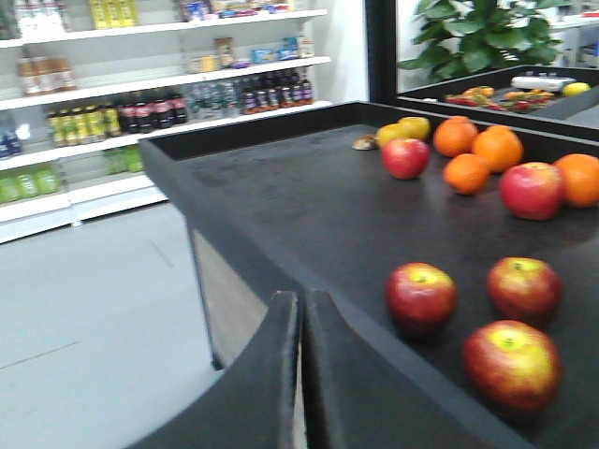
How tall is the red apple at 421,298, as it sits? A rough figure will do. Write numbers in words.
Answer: Nine centimetres
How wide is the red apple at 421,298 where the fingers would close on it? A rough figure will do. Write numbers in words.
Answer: Seven centimetres
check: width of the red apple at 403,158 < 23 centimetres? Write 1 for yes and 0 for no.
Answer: 1
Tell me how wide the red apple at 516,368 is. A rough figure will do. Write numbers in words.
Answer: Eight centimetres
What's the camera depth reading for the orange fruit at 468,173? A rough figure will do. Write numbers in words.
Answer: Eighty-seven centimetres
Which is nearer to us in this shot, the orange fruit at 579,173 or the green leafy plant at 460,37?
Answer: The orange fruit
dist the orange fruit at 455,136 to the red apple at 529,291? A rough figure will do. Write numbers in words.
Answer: Sixty-six centimetres
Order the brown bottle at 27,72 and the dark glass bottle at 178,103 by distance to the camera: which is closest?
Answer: The brown bottle
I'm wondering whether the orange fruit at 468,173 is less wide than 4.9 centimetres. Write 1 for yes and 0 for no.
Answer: 0
